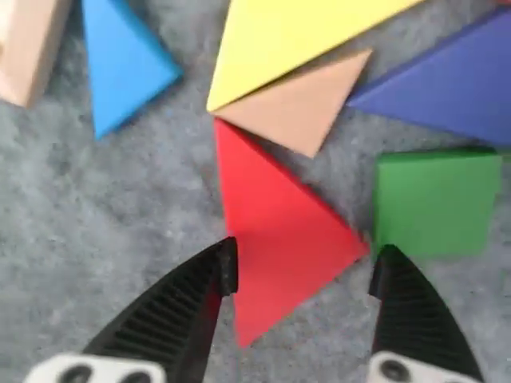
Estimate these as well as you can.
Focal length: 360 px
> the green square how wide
4 cm
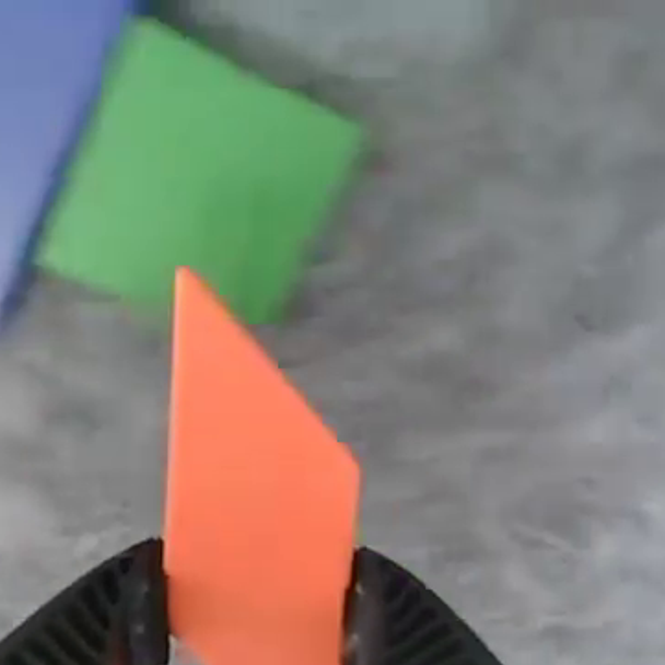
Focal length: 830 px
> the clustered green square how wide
4 cm
